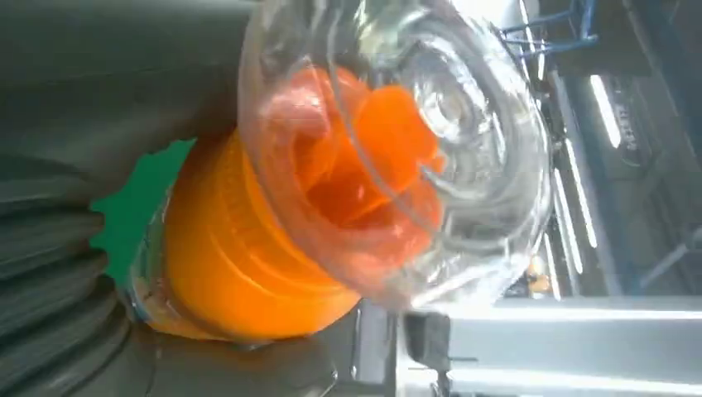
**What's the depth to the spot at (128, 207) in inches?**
16.1 inches

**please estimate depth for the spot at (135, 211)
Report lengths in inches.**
16.3 inches

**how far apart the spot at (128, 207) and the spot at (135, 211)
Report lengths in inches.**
0.4 inches

